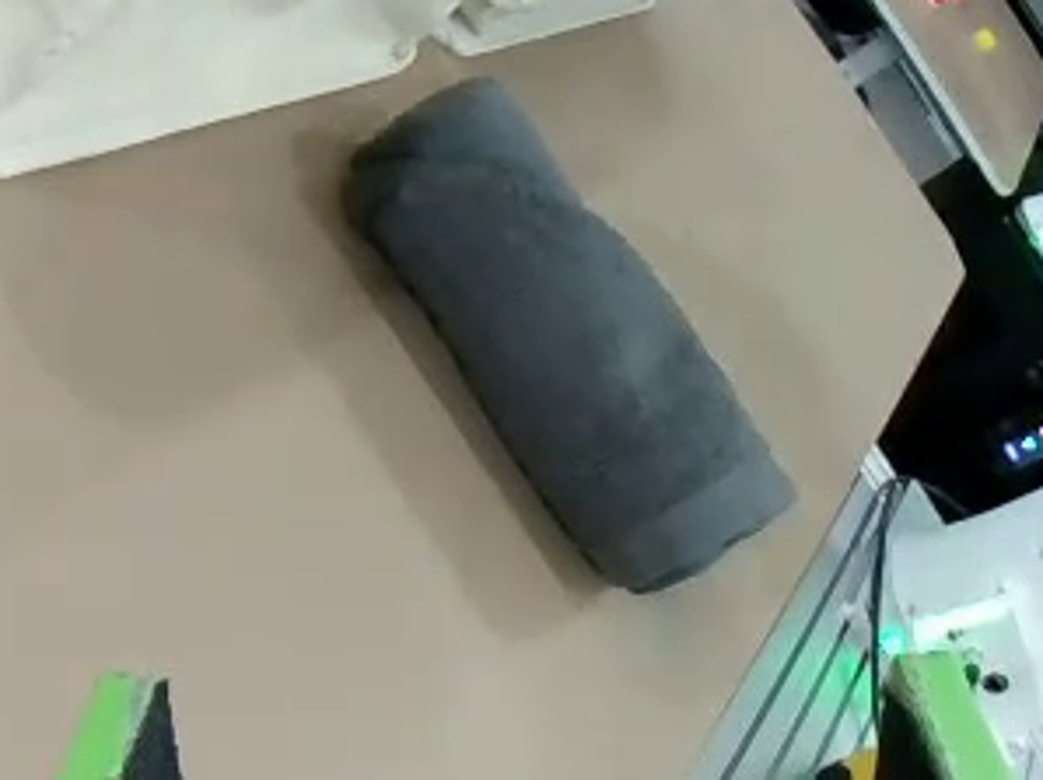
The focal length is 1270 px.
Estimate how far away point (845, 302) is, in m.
0.847
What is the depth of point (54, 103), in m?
0.380
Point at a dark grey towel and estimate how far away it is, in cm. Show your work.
Pixel: (589, 369)
Opposite edges: (413, 113), (716, 559)
Size in pixels = √((716 − 413)² + (559 − 113)²) = 539 px
Actual size ≈ 20.3 cm
Distance from the camera = focal length × actual size / size in pixels = 1270 × 20.3 / 539 = 47.8 cm
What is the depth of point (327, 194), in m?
0.505
